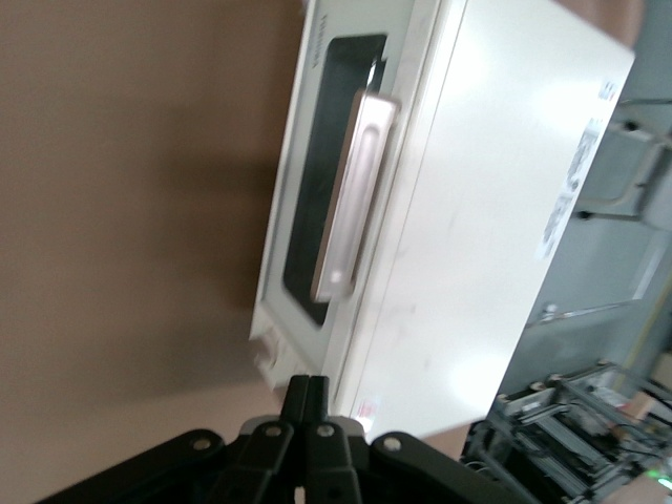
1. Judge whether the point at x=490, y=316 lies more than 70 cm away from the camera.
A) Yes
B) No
B)
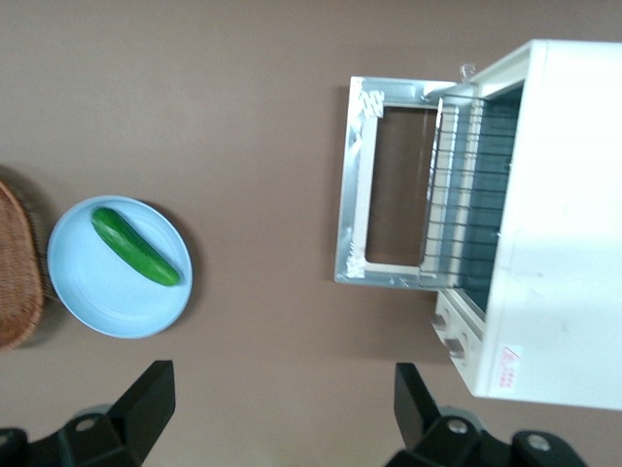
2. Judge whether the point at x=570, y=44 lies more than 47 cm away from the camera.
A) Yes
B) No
B)
